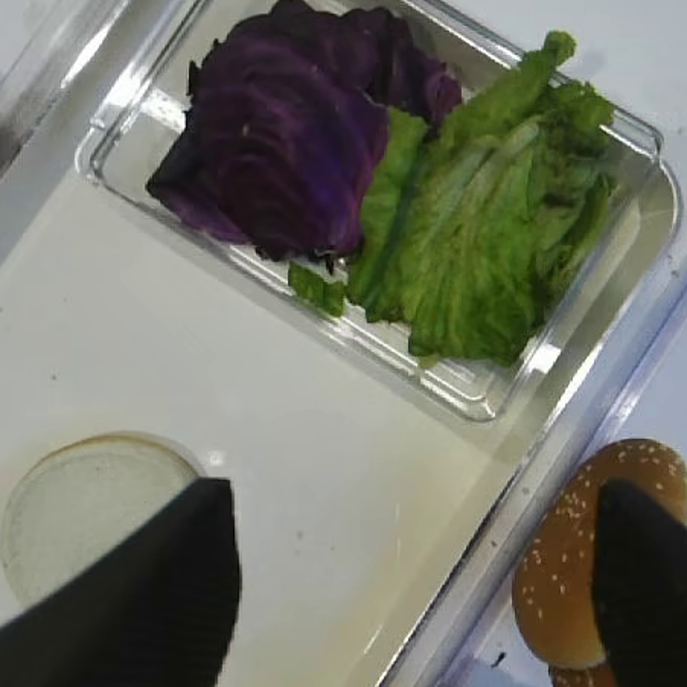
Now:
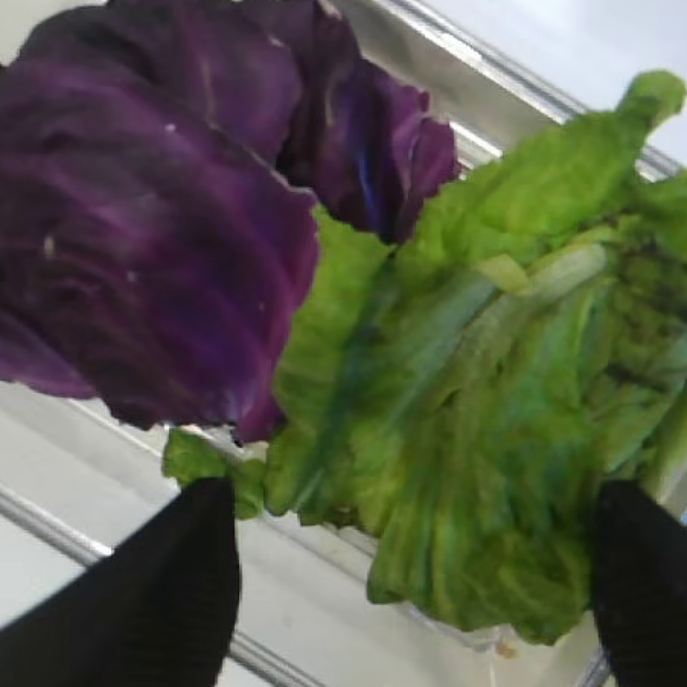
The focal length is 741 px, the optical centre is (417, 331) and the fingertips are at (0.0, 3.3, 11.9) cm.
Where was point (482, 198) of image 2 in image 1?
[475, 107]
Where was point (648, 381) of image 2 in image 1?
[564, 201]
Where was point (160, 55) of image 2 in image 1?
[304, 38]
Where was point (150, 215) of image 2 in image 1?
[301, 112]
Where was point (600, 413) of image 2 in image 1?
[540, 225]
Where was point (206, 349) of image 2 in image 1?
[324, 194]
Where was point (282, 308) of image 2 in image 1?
[365, 172]
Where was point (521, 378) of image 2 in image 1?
[498, 201]
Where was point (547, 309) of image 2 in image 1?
[510, 163]
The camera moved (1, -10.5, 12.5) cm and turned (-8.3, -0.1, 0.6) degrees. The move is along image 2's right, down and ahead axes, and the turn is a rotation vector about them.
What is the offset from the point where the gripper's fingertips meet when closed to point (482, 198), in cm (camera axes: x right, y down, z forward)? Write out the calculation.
Same point in image 1: (475, 107)
Lens distortion: small
Corrected for the turn = (475, 107) rotated by (8.3, 0.1, -0.6) degrees = (477, -17)
Shift in y = -17 - 198 = -215 px
Pixels from centre = -17 - 331 = -348 px
Depth = (focal length * move down - pixels from centre * move ahead) / shift = (741 * (-10.5) - (-348) * 12.5) / (-215) = (-7780.5 - (-4350)) / (-215) = -3430.5 / (-215) = 16.0 cm
Right of the camera = (x - centre x) * depth / focal length = (482 - 417) * 16.0 / 741 = 1.4 cm
Down from the camera = (y - centre y) * depth / focal length = (198 - 331) * 16.0 / 741 = -2.9 cm
From the fingertips = (right, down, depth) - fingertips = (1.4, -2.9, 16.0) - (0.0, 3.3, 11.9) = (1.4, -6.2, 4.1) cm
Between the fingers? no
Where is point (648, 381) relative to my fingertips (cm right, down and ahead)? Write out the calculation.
Same point in image 1: (564, 201)
Lens distortion: small
Corrected for the turn = (564, 201) rotated by (8.3, 0.1, -0.6) degrees = (569, 85)
Shift in y = 85 - 381 = -296 px
Pixels from centre = 85 - 331 = -246 px
Depth = (focal length * move down - pixels from centre * move ahead) / shift = (741 * (-10.5) - (-246) * 12.5) / (-296) = (-7780.5 - (-3075)) / (-296) = -4705.5 / (-296) = 15.9 cm
Right of the camera = (x - centre x) * depth / focal length = (648 - 417) * 15.9 / 741 = 5.0 cm
Down from the camera = (y - centre y) * depth / focal length = (381 - 331) * 15.9 / 741 = 1.1 cm
From the fingertips = (right, down, depth) - fingertips = (5.0, 1.1, 15.9) - (0.0, 3.3, 11.9) = (5.0, -2.2, 4.0) cm
Between the fingers? no
